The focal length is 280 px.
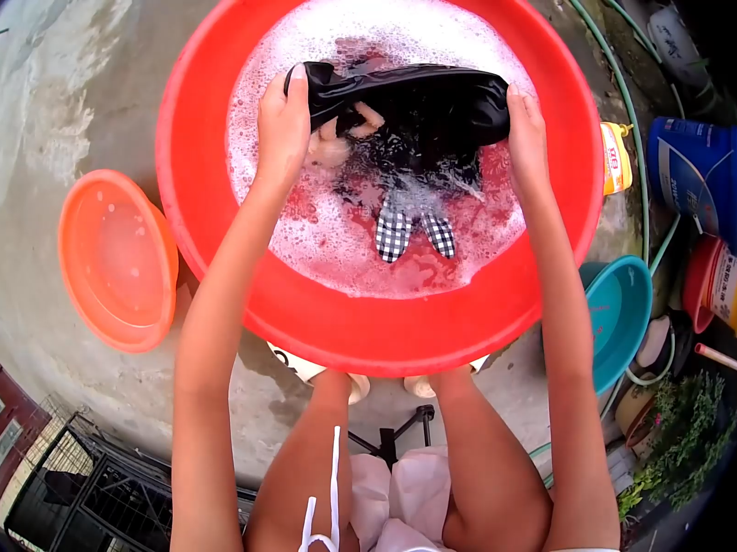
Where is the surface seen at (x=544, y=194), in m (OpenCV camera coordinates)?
(0.177, -0.079, 0.234)

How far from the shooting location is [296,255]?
0.419 meters

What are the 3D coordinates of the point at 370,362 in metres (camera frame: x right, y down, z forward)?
(0.004, 0.109, 0.344)

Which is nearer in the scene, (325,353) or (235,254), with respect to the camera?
(235,254)

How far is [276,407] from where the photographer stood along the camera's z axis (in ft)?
1.952

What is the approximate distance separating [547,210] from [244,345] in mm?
566

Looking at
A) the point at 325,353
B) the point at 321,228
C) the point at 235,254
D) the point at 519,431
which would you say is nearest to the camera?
the point at 235,254

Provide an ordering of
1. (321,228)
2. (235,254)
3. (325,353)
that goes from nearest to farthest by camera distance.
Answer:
1. (235,254)
2. (325,353)
3. (321,228)

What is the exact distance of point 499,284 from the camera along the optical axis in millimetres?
403

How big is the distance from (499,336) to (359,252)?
233 mm

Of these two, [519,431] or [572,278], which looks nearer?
[572,278]

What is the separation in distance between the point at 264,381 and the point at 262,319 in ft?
1.058

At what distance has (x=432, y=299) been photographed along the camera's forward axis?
0.442 metres

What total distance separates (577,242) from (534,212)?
14.2cm

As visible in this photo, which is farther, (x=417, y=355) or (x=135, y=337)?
(x=135, y=337)

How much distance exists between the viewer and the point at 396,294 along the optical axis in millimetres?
455

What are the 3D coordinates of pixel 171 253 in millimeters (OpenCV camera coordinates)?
(-300, -35, 357)

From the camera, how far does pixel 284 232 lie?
0.402 meters

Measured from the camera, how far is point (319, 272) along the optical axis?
0.435 meters

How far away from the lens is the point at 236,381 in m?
0.569

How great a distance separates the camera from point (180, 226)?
0.277 metres

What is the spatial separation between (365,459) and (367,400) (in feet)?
0.755

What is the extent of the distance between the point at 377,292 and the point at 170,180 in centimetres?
34.4
